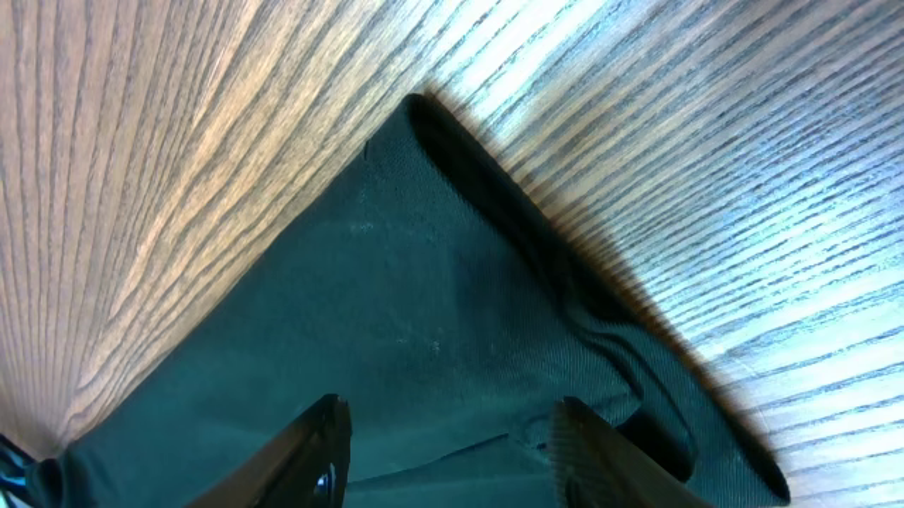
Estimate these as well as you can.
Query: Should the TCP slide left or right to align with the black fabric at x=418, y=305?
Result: Left
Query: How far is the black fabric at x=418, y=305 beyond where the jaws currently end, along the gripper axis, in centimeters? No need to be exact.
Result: 7 centimeters
